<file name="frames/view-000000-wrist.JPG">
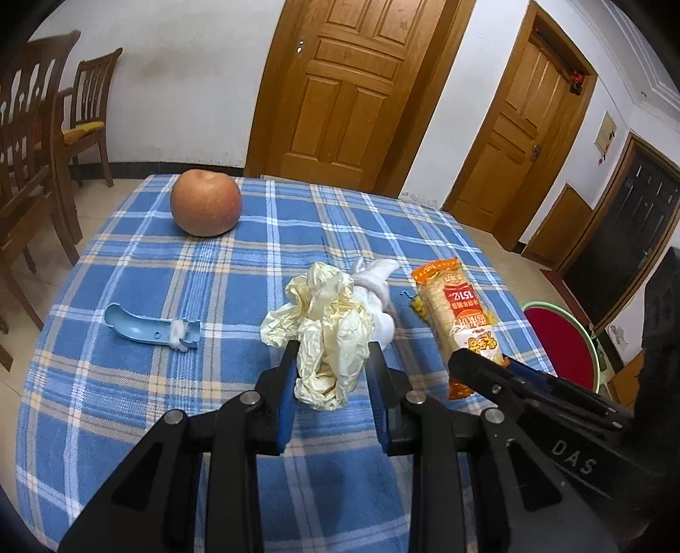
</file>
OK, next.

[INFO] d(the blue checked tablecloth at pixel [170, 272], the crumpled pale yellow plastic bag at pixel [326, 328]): 16.5 cm
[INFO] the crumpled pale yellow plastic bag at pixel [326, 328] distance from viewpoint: 11.4 cm
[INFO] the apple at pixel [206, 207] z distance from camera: 20.9 cm
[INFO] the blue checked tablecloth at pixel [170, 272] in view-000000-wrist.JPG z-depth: 19.5 cm
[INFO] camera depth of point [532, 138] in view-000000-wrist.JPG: 149.2 cm
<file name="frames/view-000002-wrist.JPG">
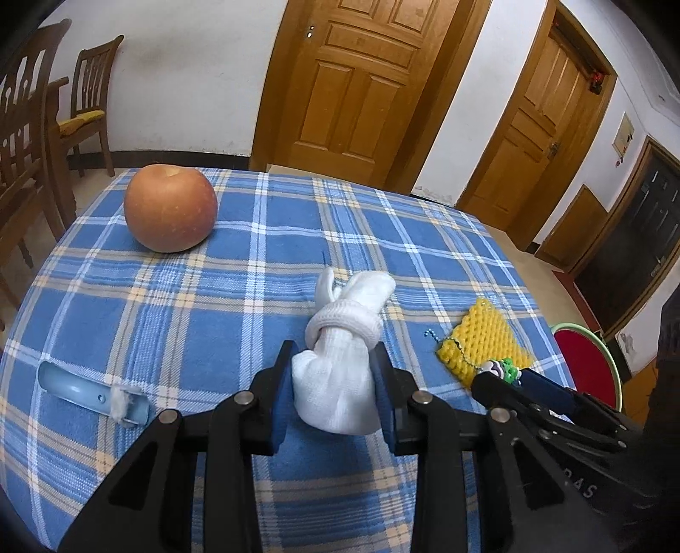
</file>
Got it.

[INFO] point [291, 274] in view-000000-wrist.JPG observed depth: 23.6 cm
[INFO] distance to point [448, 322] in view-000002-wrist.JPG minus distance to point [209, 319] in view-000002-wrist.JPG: 5.6 cm
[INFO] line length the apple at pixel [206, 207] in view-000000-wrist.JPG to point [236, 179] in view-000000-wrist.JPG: 16.3 cm
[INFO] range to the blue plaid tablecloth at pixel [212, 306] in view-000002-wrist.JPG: 15.5 cm
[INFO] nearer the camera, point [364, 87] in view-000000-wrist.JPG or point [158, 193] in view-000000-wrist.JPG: point [158, 193] in view-000000-wrist.JPG
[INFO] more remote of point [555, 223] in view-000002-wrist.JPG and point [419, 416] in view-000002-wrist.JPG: point [555, 223] in view-000002-wrist.JPG
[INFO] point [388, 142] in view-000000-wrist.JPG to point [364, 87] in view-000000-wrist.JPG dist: 41.0 cm
